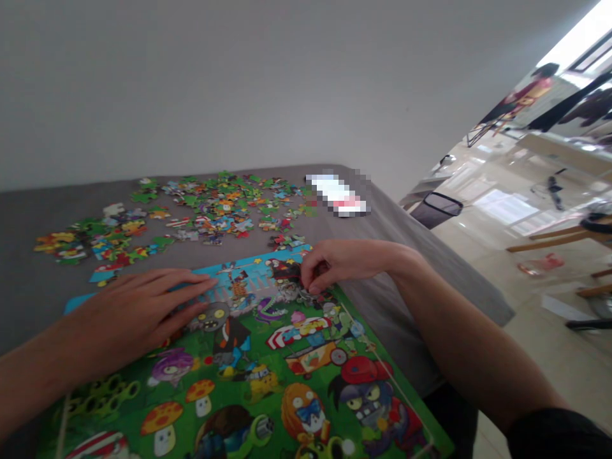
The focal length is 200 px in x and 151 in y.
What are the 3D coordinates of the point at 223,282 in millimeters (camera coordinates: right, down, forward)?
(-106, 90, 256)

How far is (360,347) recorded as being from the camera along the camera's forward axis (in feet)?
0.768

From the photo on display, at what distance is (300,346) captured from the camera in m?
0.222

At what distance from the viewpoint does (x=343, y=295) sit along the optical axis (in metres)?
0.277

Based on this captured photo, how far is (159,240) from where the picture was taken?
0.274 metres

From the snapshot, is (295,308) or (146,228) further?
(146,228)

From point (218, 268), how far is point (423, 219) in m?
1.333

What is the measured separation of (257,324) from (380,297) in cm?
17.2

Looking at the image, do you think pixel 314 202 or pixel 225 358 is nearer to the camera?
pixel 225 358

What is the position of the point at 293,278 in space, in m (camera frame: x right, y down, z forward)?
(-0.017, 0.091, 0.282)

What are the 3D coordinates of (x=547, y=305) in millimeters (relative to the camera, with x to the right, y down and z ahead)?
(1249, 528, 1119)

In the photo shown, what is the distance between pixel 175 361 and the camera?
7.45 inches

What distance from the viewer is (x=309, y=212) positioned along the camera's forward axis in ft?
1.245

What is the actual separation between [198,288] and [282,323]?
0.110 meters

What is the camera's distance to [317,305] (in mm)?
259

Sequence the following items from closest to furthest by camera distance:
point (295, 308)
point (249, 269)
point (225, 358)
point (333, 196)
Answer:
point (225, 358), point (295, 308), point (249, 269), point (333, 196)

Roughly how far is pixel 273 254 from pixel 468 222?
4841 millimetres

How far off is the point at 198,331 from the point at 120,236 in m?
0.195

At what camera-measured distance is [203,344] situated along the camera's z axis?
0.204 m

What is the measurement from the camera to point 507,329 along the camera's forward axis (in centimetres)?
93.0

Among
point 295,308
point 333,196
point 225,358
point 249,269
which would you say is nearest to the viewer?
point 225,358

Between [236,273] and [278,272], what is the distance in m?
0.057
